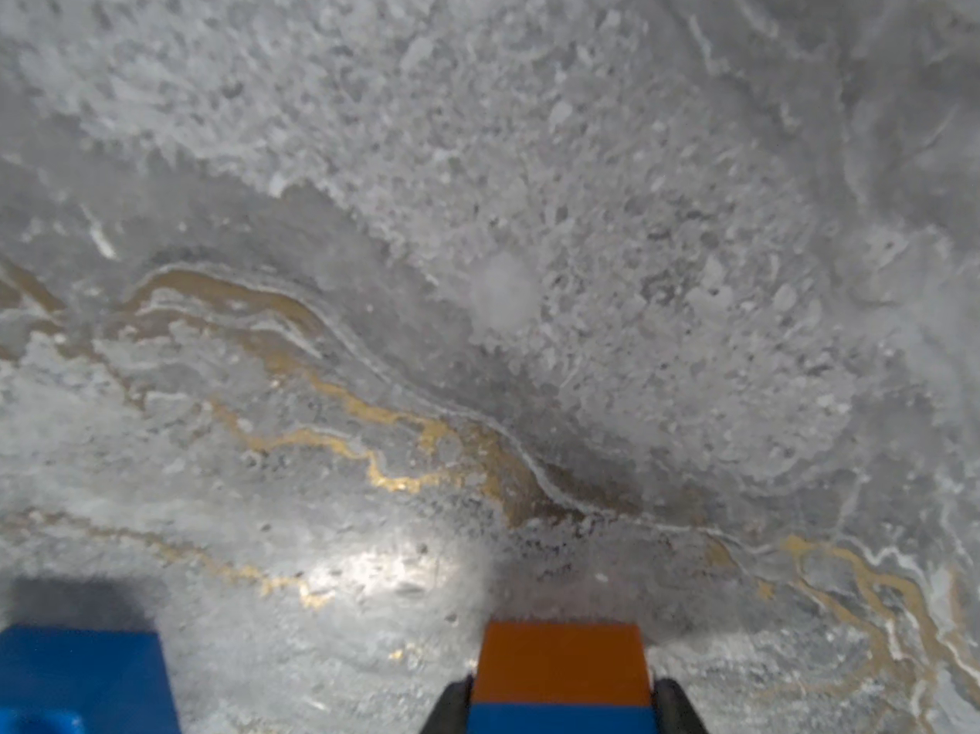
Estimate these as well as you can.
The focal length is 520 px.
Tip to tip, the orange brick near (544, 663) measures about 1.1 inches.
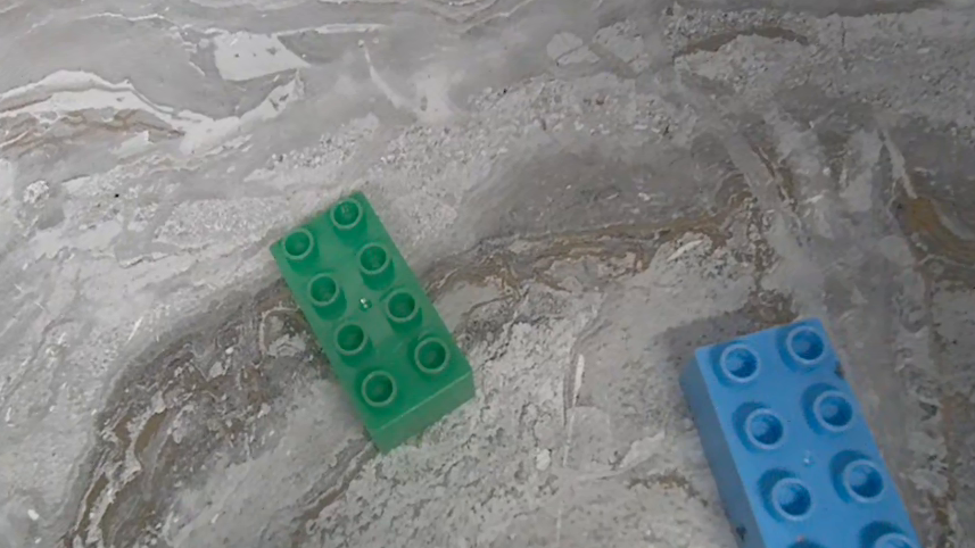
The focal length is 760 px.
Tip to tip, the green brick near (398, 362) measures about 2.6 inches.
